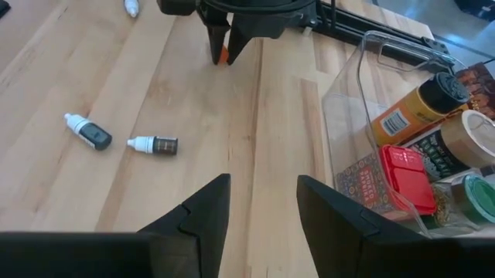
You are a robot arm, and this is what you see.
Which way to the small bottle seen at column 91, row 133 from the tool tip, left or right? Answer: Should be left.
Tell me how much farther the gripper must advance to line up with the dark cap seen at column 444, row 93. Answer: About 0.177 m.
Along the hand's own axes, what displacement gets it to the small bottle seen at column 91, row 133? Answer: Move the gripper 0.156 m left, 0.021 m down and 0.127 m forward.
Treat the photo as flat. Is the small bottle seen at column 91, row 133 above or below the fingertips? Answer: The small bottle seen at column 91, row 133 appears above the fingertips in the photo.
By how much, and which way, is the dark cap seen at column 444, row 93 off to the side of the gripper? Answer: Should be 0.206 m right.
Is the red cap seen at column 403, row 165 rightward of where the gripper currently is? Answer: yes
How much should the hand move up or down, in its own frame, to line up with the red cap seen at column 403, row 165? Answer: In the gripper's own frame, the vertical correction needed to align with the red cap seen at column 403, row 165 is 0.050 m down.
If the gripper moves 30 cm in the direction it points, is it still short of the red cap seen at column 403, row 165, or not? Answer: no
